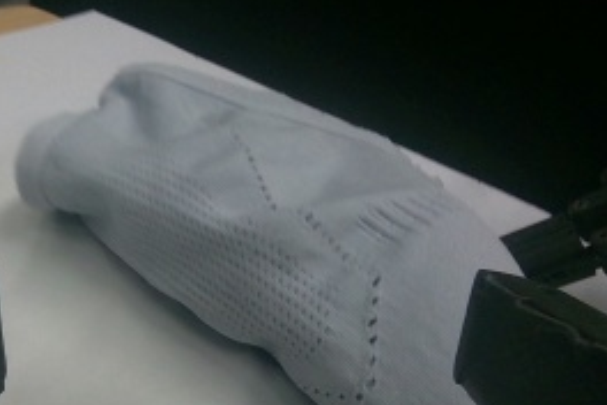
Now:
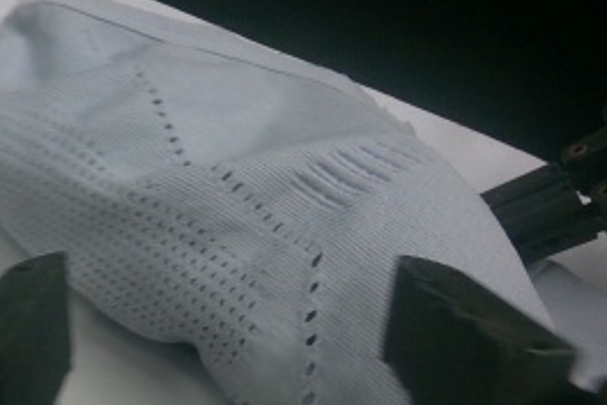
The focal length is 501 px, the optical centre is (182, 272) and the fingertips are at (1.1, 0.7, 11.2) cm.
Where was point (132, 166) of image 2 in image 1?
[233, 207]
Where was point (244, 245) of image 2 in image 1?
[320, 268]
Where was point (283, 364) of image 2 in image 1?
[351, 357]
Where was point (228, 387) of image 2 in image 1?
[303, 378]
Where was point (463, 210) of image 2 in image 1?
[486, 248]
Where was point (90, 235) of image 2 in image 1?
[197, 259]
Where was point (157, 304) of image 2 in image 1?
[250, 312]
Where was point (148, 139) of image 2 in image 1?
[244, 186]
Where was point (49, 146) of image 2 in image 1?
[170, 190]
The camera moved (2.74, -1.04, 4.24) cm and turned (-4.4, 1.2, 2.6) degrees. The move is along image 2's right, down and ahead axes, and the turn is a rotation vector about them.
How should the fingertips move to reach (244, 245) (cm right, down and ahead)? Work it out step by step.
Same point in image 1: (320, 268)
Lens distortion: small
With the camera's turn undone = (320, 268) rotated by (4.4, -1.2, -2.6) degrees = (308, 224)
Parallax in x = 308 - 244 = 64 px
Pixels from centre = 308 - 182 = 126 px
Depth = (focal length * move right - pixels from centre * move ahead) / parallax = (501 * 2.74 - 126 * 4.24) / 64 = (1372.74 - 534.24) / 64 = 838.5 / 64 = 13.1 cm
Right of the camera = (x - centre x) * depth / focal length = (244 - 182) * 13.1 / 501 = 1.6 cm
Down from the camera = (y - centre y) * depth / focal length = (245 - 272) * 13.1 / 501 = -0.7 cm
From the fingertips = (right, down, depth) - fingertips = (1.6, -0.7, 13.1) - (1.1, 0.7, 11.2) = (0.5, -1.4, 1.9) cm
Between the fingers? no
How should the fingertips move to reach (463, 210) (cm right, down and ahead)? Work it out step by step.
Same point in image 1: (486, 248)
Lens distortion: small
With the camera's turn undone = (486, 248) rotated by (4.4, -1.2, -2.6) degrees = (472, 196)
Parallax in y = 196 - 210 = -14 px
Pixels from centre = 196 - 272 = -76 px
Depth = (focal length * move down - pixels from centre * move ahead) / parallax = (501 * (-1.04) - (-76) * 4.24) / (-14) = (-521.04 - (-322.24)) / (-14) = -198.8 / (-14) = 14.2 cm
Right of the camera = (x - centre x) * depth / focal length = (463 - 182) * 14.2 / 501 = 8.0 cm
Down from the camera = (y - centre y) * depth / focal length = (210 - 272) * 14.2 / 501 = -1.8 cm
From the fingertips = (right, down, depth) - fingertips = (8.0, -1.8, 14.2) - (1.1, 0.7, 11.2) = (6.9, -2.5, 3.0) cm
Between the fingers? no
